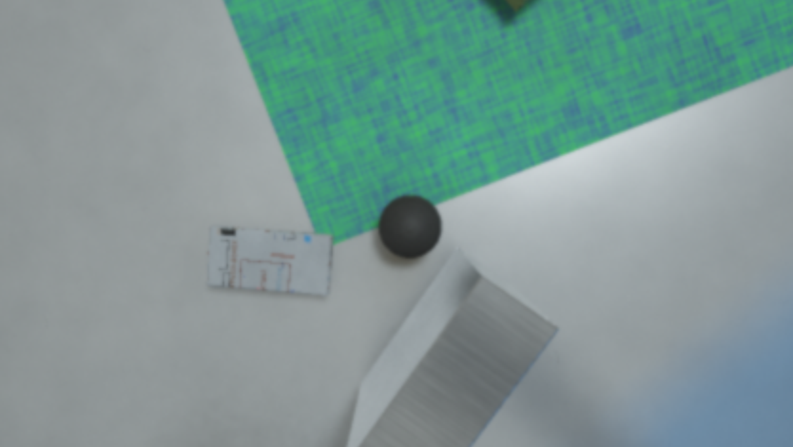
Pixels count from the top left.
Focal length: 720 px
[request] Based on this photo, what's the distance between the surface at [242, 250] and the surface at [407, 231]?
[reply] Roughly 4.0 inches.
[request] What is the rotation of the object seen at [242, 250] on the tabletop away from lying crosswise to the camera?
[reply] Roughly 5 degrees.
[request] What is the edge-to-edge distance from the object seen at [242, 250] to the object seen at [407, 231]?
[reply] Roughly 1.1 inches.
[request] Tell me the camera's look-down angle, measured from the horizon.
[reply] Roughly 87 degrees.
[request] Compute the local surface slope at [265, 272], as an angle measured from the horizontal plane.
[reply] Roughly 0 degrees.
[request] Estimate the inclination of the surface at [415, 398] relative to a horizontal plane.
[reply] Roughly 0 degrees.
